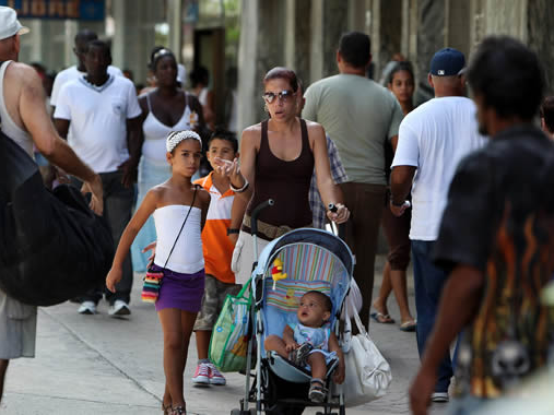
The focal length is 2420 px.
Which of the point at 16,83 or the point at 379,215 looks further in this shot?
the point at 379,215

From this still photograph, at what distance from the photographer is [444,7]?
24.3m

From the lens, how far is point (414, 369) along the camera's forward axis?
1557cm

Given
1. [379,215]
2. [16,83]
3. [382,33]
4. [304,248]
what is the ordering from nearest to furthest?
1. [16,83]
2. [304,248]
3. [379,215]
4. [382,33]

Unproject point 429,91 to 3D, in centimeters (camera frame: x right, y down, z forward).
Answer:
(137, -105, 2176)

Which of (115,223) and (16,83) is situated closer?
(16,83)

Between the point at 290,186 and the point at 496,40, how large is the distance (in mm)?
6542

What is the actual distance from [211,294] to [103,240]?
12.4 feet

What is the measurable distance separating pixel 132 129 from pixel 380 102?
4114 mm

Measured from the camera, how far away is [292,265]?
12.4 m

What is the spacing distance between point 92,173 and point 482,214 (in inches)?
200

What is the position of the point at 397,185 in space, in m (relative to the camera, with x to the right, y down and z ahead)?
(0.66, -0.12, 13.24)

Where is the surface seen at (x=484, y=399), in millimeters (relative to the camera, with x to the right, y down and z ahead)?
(539, 498, 6287)

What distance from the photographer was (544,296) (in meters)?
5.39

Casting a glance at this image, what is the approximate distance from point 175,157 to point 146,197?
1.17 ft

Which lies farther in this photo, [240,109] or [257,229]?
[240,109]

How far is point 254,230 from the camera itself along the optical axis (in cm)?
1245

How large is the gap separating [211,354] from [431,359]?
18.6 ft

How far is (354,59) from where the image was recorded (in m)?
16.4

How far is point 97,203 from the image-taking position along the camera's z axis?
38.0 ft

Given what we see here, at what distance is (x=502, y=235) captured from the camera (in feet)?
20.5

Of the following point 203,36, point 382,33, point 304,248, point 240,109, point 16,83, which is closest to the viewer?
point 16,83

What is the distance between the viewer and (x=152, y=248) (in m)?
12.8
